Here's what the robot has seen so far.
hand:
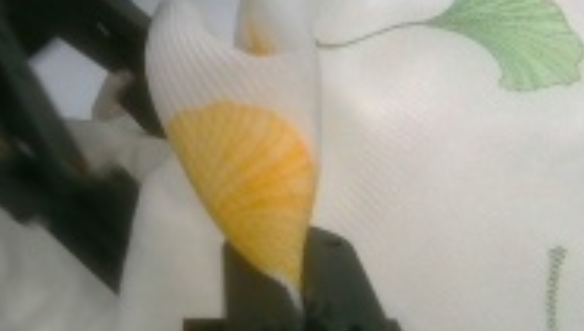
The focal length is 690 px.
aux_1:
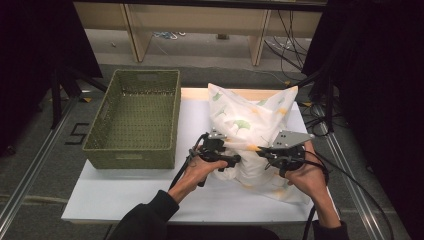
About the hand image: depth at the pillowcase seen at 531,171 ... 19 centimetres
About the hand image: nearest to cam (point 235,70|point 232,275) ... Point 232,275
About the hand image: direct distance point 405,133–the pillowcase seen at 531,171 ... 4 centimetres
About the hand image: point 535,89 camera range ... 20 centimetres
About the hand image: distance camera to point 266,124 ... 12 centimetres
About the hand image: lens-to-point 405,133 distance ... 18 centimetres
